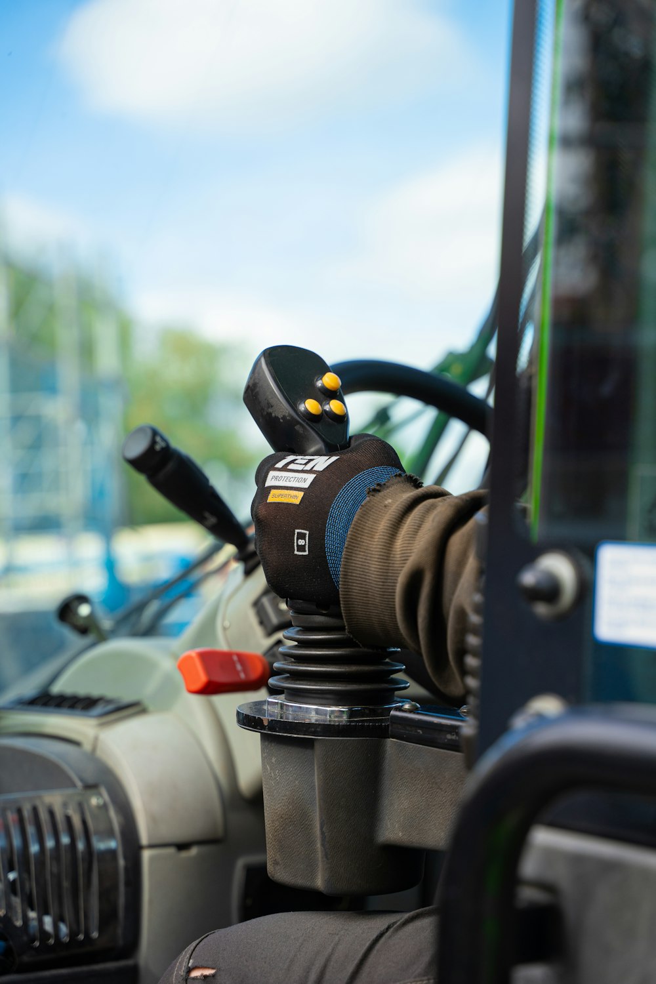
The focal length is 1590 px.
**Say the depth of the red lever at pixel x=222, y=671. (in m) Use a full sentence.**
In camera coordinates, the red lever at pixel x=222, y=671 has a depth of 1.147m.

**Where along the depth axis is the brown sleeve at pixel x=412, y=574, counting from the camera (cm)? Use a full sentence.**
The brown sleeve at pixel x=412, y=574 sits 93.2cm from the camera.

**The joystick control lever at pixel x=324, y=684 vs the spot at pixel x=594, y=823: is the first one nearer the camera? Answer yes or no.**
No.

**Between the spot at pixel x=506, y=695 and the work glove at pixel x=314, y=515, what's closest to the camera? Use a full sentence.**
When the spot at pixel x=506, y=695 and the work glove at pixel x=314, y=515 are compared by distance to the camera, the closer is the spot at pixel x=506, y=695.

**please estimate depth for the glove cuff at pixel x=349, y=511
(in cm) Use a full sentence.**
The estimated depth of the glove cuff at pixel x=349, y=511 from the camera is 100.9cm.

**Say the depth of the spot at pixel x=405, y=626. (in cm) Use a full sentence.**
In camera coordinates, the spot at pixel x=405, y=626 has a depth of 95.0cm.

